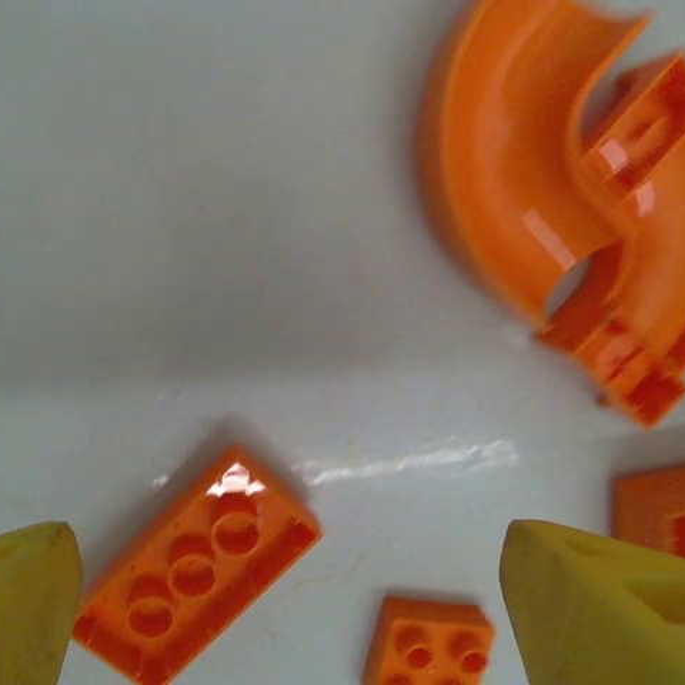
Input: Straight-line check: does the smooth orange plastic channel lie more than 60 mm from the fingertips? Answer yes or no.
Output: yes
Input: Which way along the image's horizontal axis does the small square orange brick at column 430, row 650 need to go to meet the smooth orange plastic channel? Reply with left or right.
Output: right
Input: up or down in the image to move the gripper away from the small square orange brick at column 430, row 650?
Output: up
